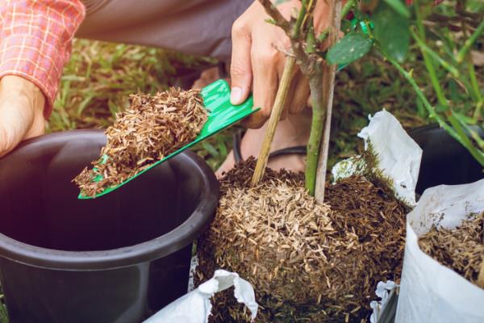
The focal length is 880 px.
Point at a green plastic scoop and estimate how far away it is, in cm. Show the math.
Position in the image: (210, 127)
Edges: (78, 198), (251, 96)
Apparent span = √((251 − 78)² + (198 − 96)²) = 201 px
Actual span ≈ 22.2 cm
Depth = focal length × actual span ÷ apparent span = 880 × 22.2 ÷ 201 = 97.2 cm
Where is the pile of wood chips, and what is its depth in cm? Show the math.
Position in the image: (144, 136)
Edges: (80, 188), (199, 94)
Apparent span = √((199 − 80)² + (188 − 94)²) = 152 px
Actual span ≈ 15.9 cm
Depth = focal length × actual span ÷ apparent span = 880 × 15.9 ÷ 152 = 92.1 cm
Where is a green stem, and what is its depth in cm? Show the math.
Position in the image: (315, 129)
Edges: (311, 195), (318, 65)
Apparent span = √((318 − 311)² + (195 − 65)²) = 130 px
Actual span ≈ 13.5 cm
Depth = focal length × actual span ÷ apparent span = 880 × 13.5 ÷ 130 = 91.4 cm
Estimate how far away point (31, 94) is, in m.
1.058
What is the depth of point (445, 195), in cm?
93.5
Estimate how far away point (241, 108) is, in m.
0.975
